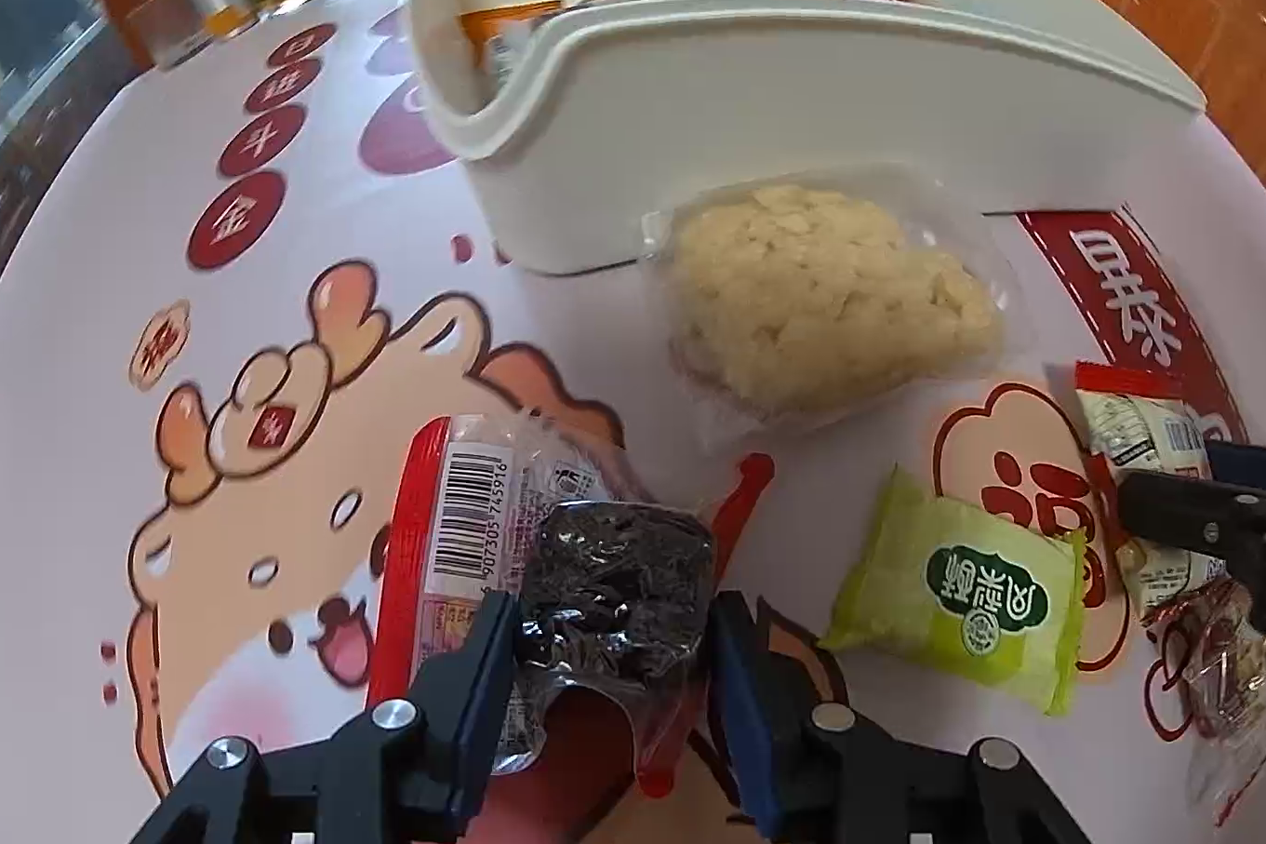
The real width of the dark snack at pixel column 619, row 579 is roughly 3.9 cm.
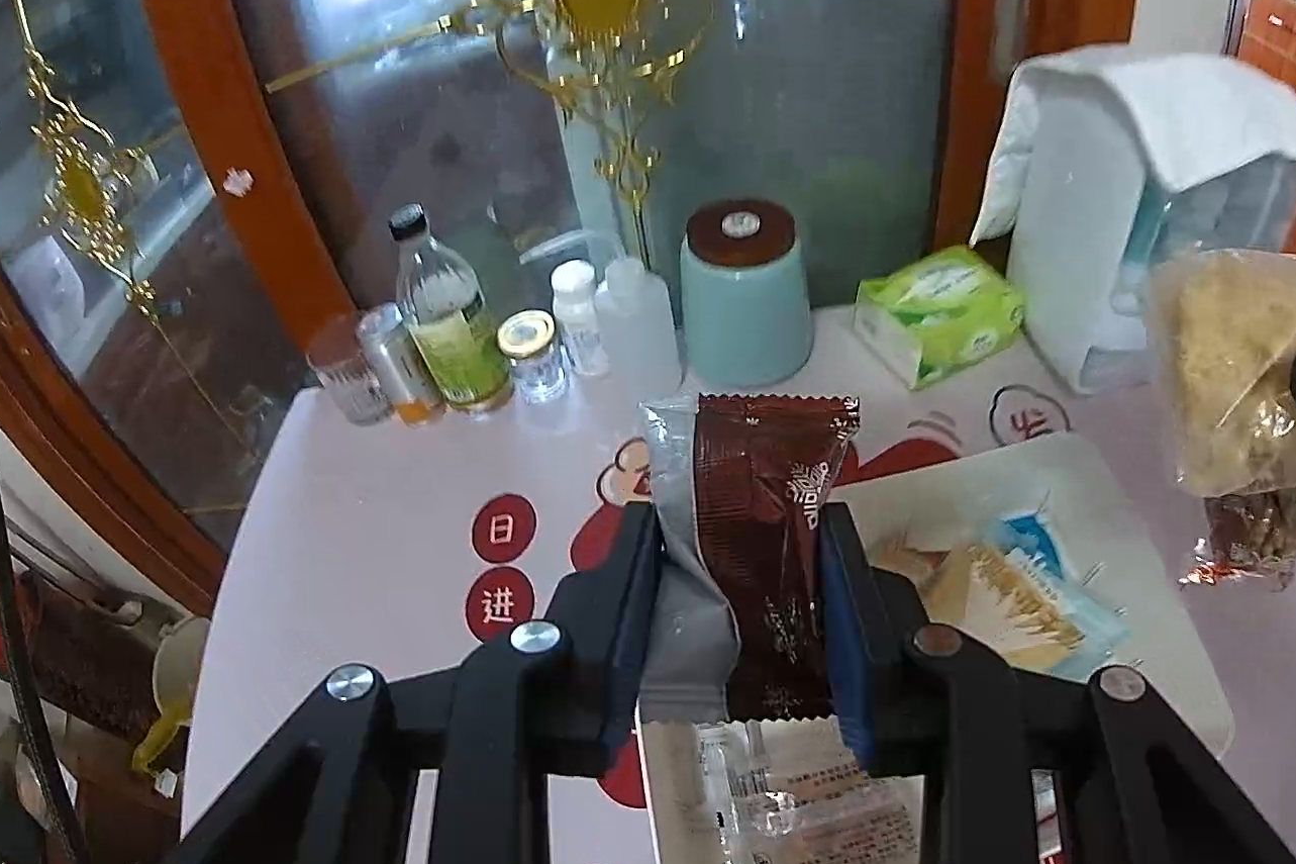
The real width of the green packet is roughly 10.1 cm.
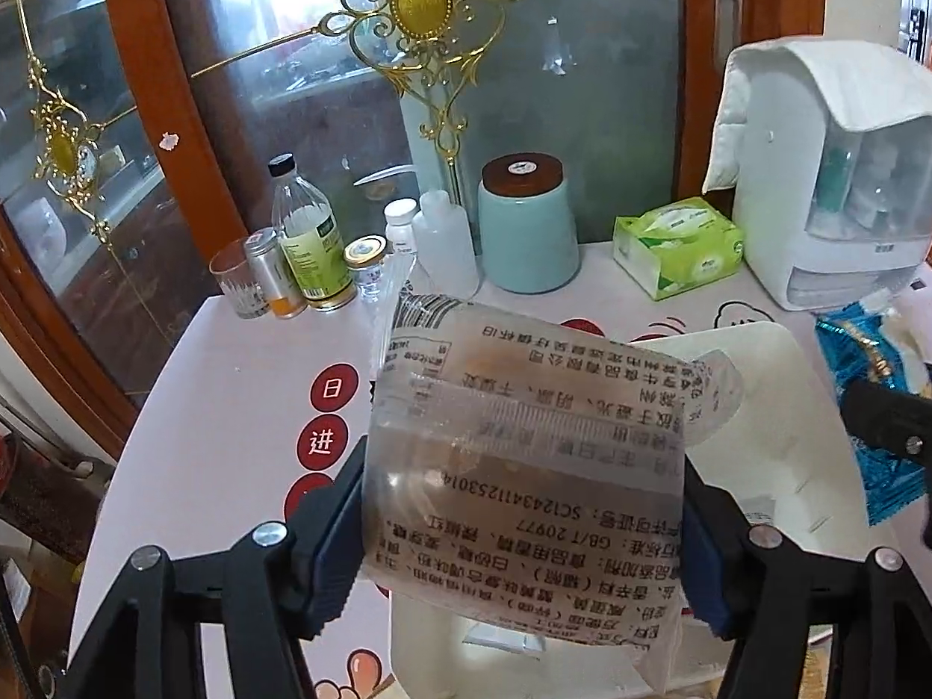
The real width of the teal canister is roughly 10.2 cm.
